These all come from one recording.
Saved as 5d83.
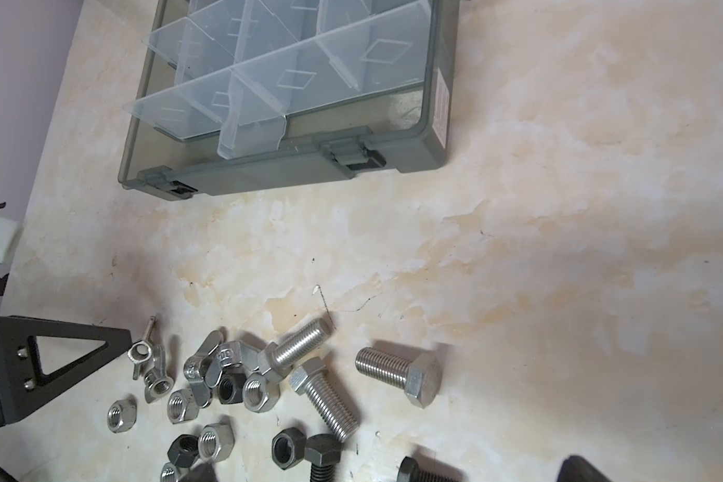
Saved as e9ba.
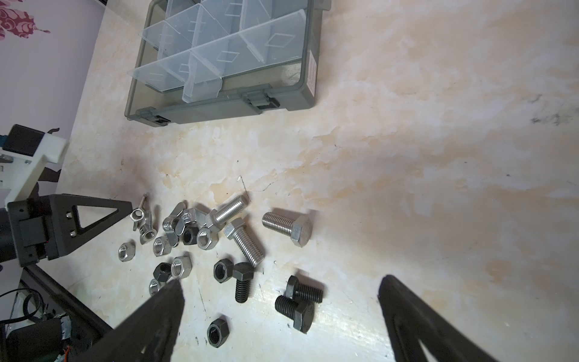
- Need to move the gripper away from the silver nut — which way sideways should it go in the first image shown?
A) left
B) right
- B
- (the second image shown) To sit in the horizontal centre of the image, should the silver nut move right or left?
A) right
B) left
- A
